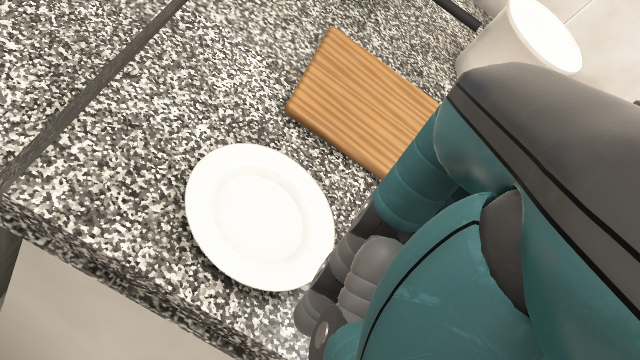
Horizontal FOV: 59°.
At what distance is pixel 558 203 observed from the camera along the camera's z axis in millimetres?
75

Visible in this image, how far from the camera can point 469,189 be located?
0.12 metres

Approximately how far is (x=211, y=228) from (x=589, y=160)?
58.8 centimetres

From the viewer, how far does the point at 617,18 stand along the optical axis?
1257 mm

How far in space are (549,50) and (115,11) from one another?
738 mm

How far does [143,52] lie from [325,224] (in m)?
0.33

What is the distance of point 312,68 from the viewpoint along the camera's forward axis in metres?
0.87

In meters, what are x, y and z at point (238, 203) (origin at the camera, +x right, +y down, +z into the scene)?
(-0.100, 0.029, 0.687)

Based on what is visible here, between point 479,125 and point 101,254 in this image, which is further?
point 101,254

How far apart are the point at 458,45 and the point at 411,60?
0.18 meters

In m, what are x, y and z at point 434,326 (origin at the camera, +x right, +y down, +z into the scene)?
(0.018, 0.023, 0.090)

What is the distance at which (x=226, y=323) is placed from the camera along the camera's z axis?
0.61 metres

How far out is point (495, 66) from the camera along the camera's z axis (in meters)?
0.13

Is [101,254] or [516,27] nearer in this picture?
[101,254]

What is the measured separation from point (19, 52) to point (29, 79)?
0.137 feet

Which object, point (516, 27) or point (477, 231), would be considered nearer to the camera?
point (477, 231)

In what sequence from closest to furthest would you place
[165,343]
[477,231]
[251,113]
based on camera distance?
[477,231]
[251,113]
[165,343]

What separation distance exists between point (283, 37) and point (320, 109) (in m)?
0.15

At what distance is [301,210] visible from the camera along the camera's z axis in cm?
73.0

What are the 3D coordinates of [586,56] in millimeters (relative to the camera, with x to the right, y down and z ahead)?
(634, -294, 1338)

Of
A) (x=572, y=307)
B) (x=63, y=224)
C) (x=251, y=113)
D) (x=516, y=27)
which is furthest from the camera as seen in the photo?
(x=516, y=27)

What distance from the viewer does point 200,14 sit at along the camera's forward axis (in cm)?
82.8

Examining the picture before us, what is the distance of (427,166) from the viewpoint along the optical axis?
144 mm
